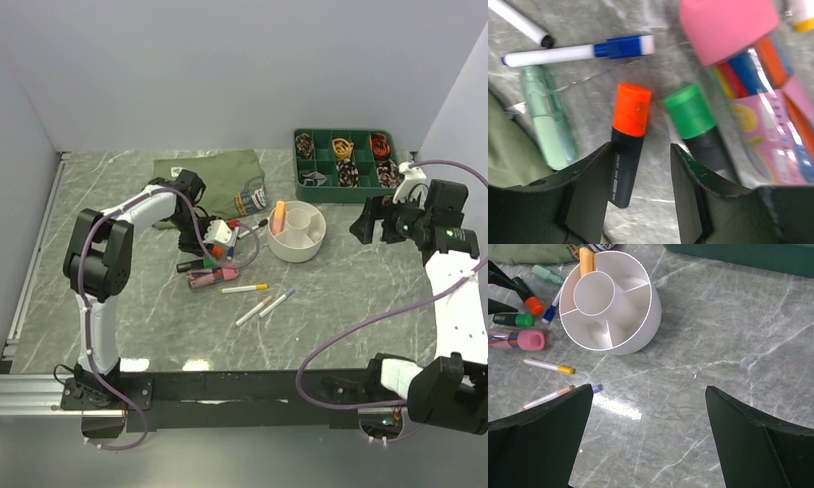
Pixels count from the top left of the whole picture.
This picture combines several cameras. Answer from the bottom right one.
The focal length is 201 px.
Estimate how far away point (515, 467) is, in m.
0.070
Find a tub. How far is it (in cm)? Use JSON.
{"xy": [653, 309], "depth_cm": 27.9}
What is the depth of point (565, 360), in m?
0.409
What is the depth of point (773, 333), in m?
0.317
